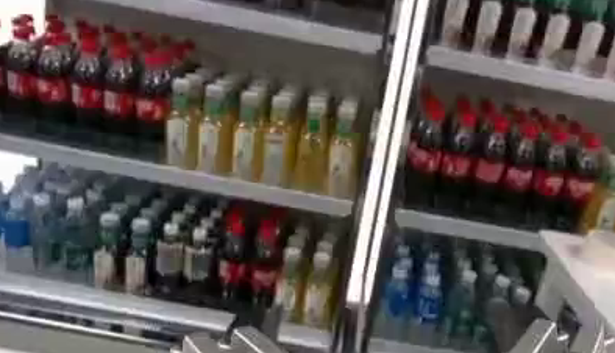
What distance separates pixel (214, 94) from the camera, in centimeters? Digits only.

116.7

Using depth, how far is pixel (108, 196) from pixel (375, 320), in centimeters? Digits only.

74.3

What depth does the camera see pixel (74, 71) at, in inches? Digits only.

47.2

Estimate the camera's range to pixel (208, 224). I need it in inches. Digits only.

51.1

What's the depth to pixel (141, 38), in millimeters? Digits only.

1349

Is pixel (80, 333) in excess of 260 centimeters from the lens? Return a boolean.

false

